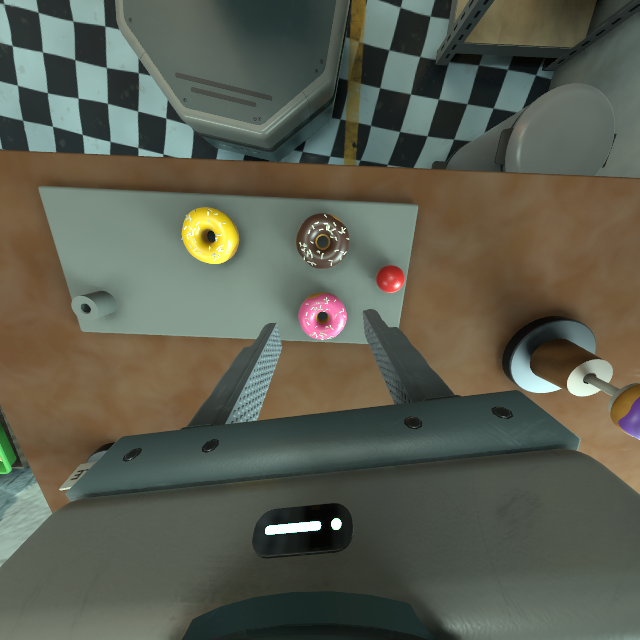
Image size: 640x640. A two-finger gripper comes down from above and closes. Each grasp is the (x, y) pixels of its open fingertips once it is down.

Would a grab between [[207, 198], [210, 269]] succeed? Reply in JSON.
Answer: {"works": true}

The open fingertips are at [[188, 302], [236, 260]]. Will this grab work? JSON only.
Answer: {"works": false, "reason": "finger_hits_object"}

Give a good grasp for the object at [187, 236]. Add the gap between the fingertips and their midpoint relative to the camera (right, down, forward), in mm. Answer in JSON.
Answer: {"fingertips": [[209, 194], [220, 273]], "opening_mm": 68, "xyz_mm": [-95, -77, 220]}

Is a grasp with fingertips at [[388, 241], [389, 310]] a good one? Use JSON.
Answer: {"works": true}

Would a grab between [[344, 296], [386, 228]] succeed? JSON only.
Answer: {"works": false, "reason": "misses"}

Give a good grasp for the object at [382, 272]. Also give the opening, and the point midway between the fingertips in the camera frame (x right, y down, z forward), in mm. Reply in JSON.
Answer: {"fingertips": [[373, 297], [401, 255]], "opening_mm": 46, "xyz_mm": [64, -41, 231]}

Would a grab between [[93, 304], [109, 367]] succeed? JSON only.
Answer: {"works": false, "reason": "finger_hits_object"}

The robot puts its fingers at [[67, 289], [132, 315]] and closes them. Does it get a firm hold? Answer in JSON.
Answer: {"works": true}

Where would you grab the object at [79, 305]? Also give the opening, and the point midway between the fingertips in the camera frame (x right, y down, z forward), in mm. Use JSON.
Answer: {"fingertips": [[87, 281], [113, 324]], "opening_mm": 47, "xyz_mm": [-219, -17, 242]}

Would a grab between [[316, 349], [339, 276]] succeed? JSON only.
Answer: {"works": true}

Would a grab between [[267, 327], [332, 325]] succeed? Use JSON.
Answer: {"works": false, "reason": "finger_hits_object"}

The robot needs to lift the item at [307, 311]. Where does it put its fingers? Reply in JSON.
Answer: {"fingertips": [[289, 314], [355, 313]]}

